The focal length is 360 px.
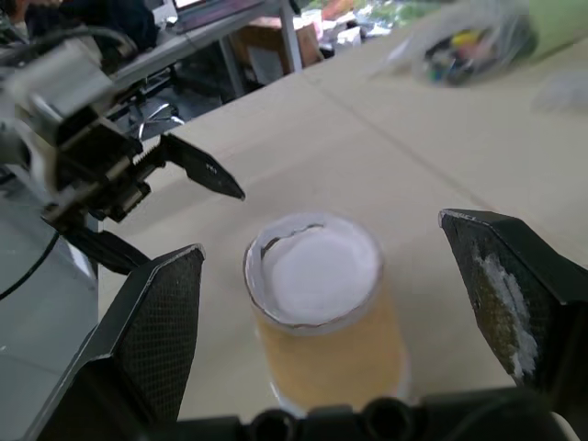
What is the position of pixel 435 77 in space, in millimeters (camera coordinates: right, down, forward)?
(210, -204, 516)

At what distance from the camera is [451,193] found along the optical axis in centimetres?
36.3

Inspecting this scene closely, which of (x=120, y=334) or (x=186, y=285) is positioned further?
(x=186, y=285)

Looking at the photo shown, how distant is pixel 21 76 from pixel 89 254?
0.332 feet

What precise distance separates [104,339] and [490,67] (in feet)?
1.771

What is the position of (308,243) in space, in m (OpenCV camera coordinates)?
(0.008, 0.010, 0.146)

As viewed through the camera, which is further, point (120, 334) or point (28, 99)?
point (28, 99)

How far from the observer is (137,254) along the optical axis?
22.0cm

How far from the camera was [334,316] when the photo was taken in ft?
0.459

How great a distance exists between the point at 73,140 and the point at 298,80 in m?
0.524

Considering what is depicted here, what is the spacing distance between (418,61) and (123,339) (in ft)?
1.900

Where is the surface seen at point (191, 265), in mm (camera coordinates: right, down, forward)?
(-25, 12, 95)

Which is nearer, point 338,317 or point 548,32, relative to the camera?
point 338,317

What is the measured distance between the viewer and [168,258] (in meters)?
0.084

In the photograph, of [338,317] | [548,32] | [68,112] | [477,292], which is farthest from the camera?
[548,32]

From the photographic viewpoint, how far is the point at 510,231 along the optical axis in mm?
71

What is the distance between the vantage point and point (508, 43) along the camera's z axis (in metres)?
0.457

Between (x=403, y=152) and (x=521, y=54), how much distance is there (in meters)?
0.205

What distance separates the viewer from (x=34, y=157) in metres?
0.208

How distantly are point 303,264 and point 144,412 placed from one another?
0.092 m

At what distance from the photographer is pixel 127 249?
0.222 meters

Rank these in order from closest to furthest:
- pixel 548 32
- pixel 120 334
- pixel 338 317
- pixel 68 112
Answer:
pixel 120 334
pixel 338 317
pixel 68 112
pixel 548 32

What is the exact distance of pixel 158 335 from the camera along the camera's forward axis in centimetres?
7.2
